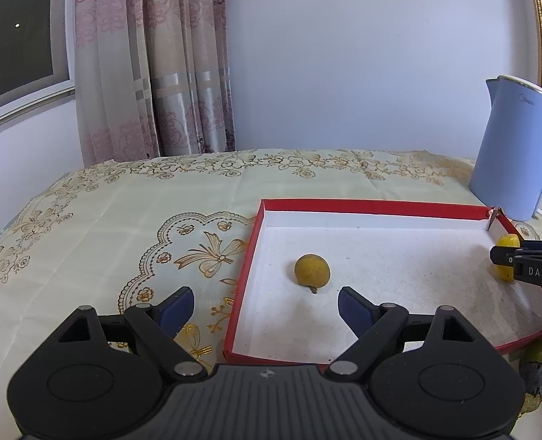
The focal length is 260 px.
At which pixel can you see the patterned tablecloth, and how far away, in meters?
[127,218], 0.338 meters

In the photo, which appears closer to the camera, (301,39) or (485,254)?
(485,254)

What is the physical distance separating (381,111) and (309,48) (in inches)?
15.16

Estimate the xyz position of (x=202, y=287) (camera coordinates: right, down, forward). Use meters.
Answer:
(-0.063, 0.062, 0.234)

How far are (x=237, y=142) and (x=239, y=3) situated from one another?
705 millimetres

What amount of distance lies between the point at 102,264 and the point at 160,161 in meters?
0.310

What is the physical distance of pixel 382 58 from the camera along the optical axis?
80.5 centimetres

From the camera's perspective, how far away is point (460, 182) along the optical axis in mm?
410

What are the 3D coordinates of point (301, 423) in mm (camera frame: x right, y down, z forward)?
(6, 41, 41)

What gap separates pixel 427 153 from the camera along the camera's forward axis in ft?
1.773

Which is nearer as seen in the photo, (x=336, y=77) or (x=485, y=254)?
(x=485, y=254)

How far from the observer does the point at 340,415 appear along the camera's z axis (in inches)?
1.69

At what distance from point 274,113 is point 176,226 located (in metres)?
0.955

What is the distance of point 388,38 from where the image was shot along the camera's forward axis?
0.745 meters

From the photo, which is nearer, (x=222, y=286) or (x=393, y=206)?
(x=222, y=286)

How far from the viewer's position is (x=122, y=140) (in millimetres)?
673

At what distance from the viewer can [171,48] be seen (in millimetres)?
655

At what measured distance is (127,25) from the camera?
54.4 centimetres
